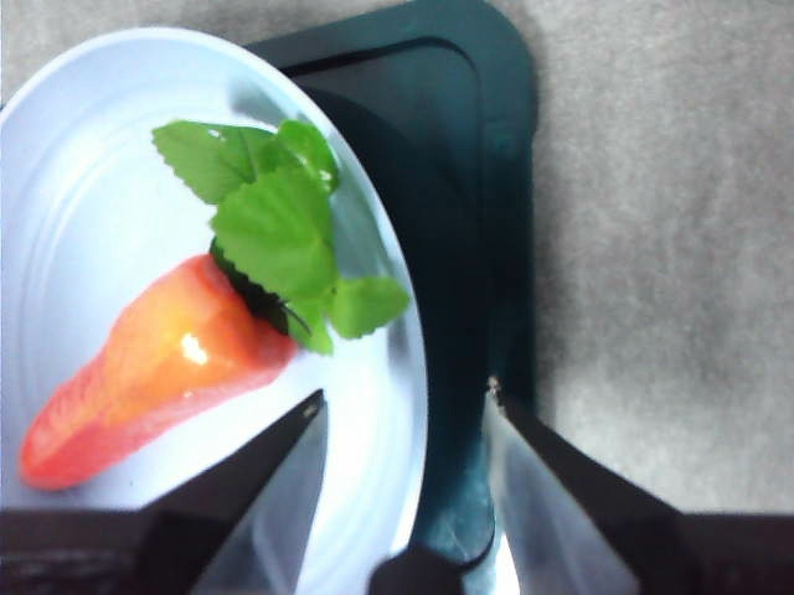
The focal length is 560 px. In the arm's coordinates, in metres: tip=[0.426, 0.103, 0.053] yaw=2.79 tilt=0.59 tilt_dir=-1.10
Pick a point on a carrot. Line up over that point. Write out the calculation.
Carrot: at (186, 347)
Spot straight below the gripper: (417, 427)
Offset right in the picture ≈ -0.051 m
Offset up in the picture ≈ 0.017 m
Picture right, in the arm's axes = (cos(yaw), sin(yaw)) = (cos(2.79), sin(2.79)) = (-0.939, 0.344)
Picture up, in the arm's axes = (-sin(yaw), cos(yaw)) = (-0.344, -0.939)
Move = offset right × picture right + offset up × picture up = -0.051 × (-0.939, 0.344) + 0.017 × (-0.344, -0.939) = (0.042, -0.034) m
New position = tip + move = (0.426, 0.103) + (0.042, -0.034) = (0.468, 0.069) m
Length of the move = √(0.042² + (-0.034)²) = 0.054 m
Lined up to begin with (within 0.02 m)? 0.054 ≥ 0.02, so no
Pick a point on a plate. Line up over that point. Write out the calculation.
Plate: at (97, 217)
Spot straight below the gripper: (417, 427)
Offset right in the picture ≈ -0.132 m
Offset up in the picture ≈ 0.057 m
Picture right, in the arm's axes = (cos(yaw), sin(yaw)) = (cos(2.79), sin(2.79)) = (-0.939, 0.344)
Picture up, in the arm's axes = (-sin(yaw), cos(yaw)) = (-0.344, -0.939)
Move = offset right × picture right + offset up × picture up = -0.132 × (-0.939, 0.344) + 0.057 × (-0.344, -0.939) = (0.104, -0.099) m
New position = tip + move = (0.426, 0.103) + (0.104, -0.099) = (0.530, 0.004) m
Length of the move = √(0.104² + (-0.099)²) = 0.144 m
Lined up to begin with (within 0.02 m)? 0.144 ≥ 0.02, so no
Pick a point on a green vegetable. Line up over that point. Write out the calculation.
Green vegetable: at (271, 182)
Spot straight below the gripper: (417, 427)
Offset right in the picture ≈ -0.019 m
Offset up in the picture ≈ 0.051 m
Picture right, in the arm's axes = (cos(yaw), sin(yaw)) = (cos(2.79), sin(2.79)) = (-0.939, 0.344)
Picture up, in the arm's axes = (-sin(yaw), cos(yaw)) = (-0.344, -0.939)
Move = offset right × picture right + offset up × picture up = -0.019 × (-0.939, 0.344) + 0.051 × (-0.344, -0.939) = (0.000, -0.054) m
New position = tip + move = (0.426, 0.103) + (0.000, -0.054) = (0.426, 0.049) m
Length of the move = √(0.000² + (-0.054)²) = 0.054 m
Lined up to begin with (within 0.02 m)? 0.054 ≥ 0.02, so no
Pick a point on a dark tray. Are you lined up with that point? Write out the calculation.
Dark tray: at (423, 81)
Spot straight below the gripper: (417, 427)
Offset right in the picture ≈ -0.009 m
Offset up in the picture ≈ 0.087 m
Picture right, in the arm's axes = (cos(yaw), sin(yaw)) = (cos(2.79), sin(2.79)) = (-0.939, 0.344)
Picture up, in the arm's axes = (-sin(yaw), cos(yaw)) = (-0.344, -0.939)
Move = offset right × picture right + offset up × picture up = -0.009 × (-0.939, 0.344) + 0.087 × (-0.344, -0.939) = (-0.021, -0.085) m
New position = tip + move = (0.426, 0.103) + (-0.021, -0.085) = (0.405, 0.018) m
Length of the move = √((-0.021)² + (-0.085)²) = 0.088 m
Lined up (within 0.02 m)? 0.088 ≥ 0.02, so no
